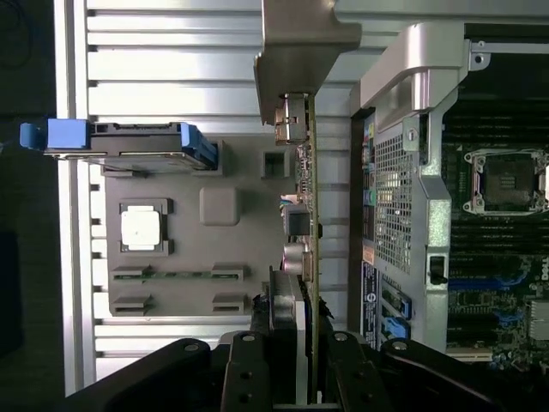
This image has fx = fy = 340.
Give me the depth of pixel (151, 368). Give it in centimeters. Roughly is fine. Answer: Close to 9 centimeters.
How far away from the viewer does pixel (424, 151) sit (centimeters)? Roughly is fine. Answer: It's 25 centimeters away.
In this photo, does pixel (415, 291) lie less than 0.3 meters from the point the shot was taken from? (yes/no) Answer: yes
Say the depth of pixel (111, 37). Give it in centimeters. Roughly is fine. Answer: Pixel (111, 37) sits about 39 centimeters away.
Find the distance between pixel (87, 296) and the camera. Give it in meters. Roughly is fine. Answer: 0.40 meters from the camera.
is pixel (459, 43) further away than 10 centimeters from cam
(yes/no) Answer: yes
